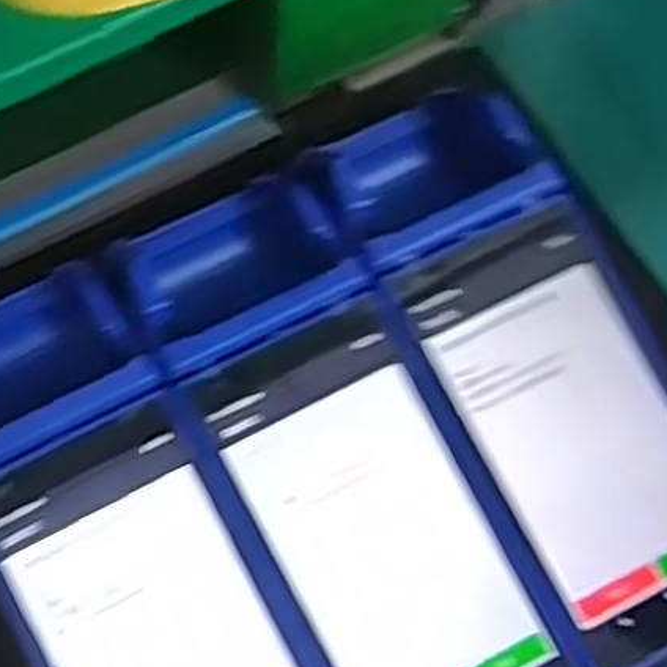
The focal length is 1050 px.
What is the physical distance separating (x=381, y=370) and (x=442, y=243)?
5.3 centimetres

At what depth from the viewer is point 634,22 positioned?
1142 millimetres

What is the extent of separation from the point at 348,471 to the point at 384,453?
0.014 meters

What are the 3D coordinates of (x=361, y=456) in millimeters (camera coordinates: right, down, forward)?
(9, 44, 370)

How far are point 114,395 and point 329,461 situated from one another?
0.079 meters

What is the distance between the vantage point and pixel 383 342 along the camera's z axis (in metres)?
0.377

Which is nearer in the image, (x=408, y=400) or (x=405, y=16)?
(x=408, y=400)

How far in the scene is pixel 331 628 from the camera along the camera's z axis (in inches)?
13.79

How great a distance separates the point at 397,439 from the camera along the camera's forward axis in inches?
14.71

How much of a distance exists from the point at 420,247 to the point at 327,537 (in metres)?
0.110

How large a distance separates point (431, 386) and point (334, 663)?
0.102m

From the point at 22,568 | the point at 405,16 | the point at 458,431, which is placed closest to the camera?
the point at 22,568

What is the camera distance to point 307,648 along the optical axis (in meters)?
0.346

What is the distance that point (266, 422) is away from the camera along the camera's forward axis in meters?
0.365

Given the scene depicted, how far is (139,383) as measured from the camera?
0.357 metres

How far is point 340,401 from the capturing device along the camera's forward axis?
0.374m

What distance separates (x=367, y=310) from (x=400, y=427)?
0.043 meters

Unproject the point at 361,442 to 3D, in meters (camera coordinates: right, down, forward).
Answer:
(0.009, 0.039, 0.371)

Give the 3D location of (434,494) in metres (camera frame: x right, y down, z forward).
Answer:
(0.035, 0.057, 0.370)

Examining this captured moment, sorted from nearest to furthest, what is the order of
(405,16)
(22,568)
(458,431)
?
(22,568), (458,431), (405,16)

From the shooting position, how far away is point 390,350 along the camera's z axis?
0.378m

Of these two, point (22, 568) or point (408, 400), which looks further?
point (408, 400)

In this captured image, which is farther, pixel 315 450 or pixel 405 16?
pixel 405 16
